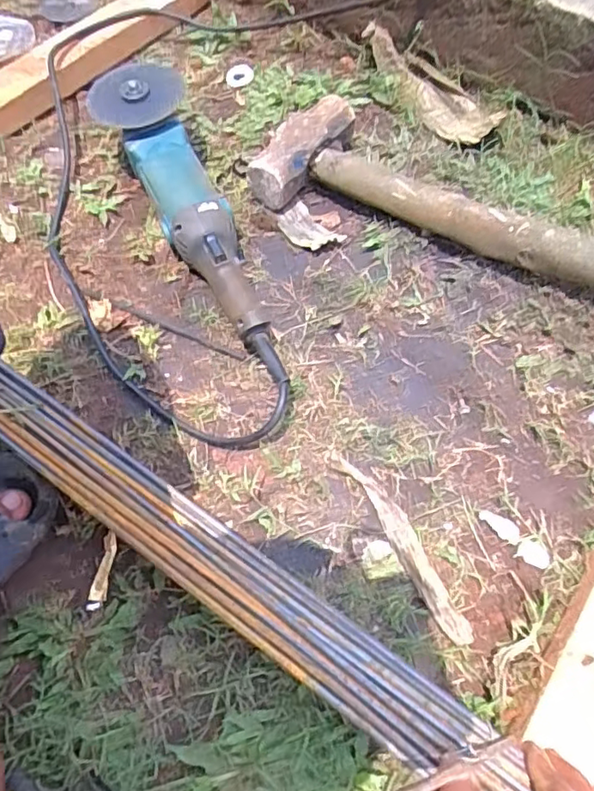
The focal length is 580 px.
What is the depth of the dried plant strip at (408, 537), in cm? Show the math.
Edge pixels: (343, 457), (469, 645)
Actual size ~ 17.1 cm
Size in pixels = sqrt((469 - 343)**2 + (645 - 457)**2) = 226 px
Distance = focal length * actual size / size in pixels = 580 * 17.1 / 226 = 43.9 cm
